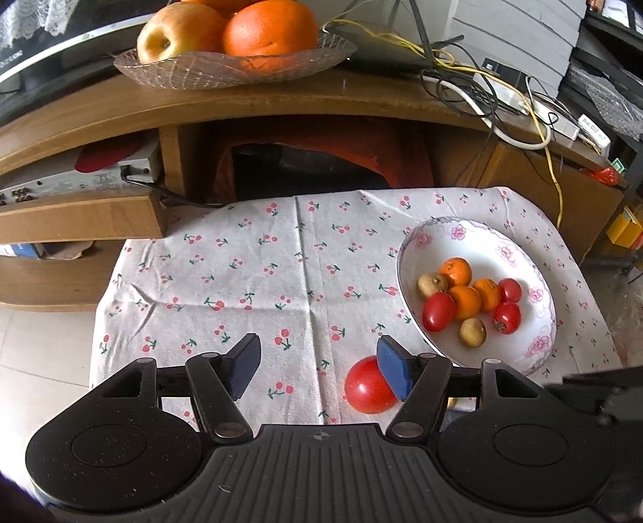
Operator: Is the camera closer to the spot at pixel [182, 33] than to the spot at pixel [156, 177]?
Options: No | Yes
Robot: Yes
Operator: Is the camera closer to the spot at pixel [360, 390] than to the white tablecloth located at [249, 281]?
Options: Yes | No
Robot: Yes
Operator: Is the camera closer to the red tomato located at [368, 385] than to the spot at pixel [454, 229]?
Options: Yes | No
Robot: Yes
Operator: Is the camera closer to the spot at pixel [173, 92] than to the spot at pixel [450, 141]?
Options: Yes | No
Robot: Yes
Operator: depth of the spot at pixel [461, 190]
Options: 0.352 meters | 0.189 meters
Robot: 0.352 meters
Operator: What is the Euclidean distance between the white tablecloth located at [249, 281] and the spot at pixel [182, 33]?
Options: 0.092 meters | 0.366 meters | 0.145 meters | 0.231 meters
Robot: 0.231 meters
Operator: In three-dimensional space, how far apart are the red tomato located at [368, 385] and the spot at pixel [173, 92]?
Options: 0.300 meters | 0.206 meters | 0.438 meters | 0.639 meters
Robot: 0.300 meters
